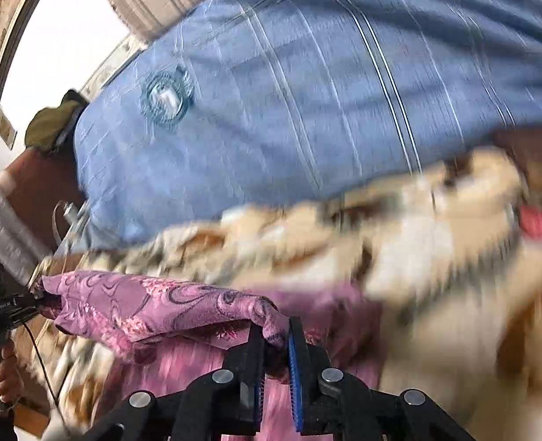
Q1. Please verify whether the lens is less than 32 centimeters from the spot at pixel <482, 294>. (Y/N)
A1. Y

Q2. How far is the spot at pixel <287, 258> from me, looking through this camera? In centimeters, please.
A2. 38.1 centimeters

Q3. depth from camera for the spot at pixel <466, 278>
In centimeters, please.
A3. 21.4 centimeters

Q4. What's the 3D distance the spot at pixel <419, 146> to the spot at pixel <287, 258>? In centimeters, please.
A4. 25.1 centimeters

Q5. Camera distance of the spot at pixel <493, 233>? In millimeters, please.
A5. 238 millimeters

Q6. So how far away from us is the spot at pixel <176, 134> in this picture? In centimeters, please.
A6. 50.4 centimeters

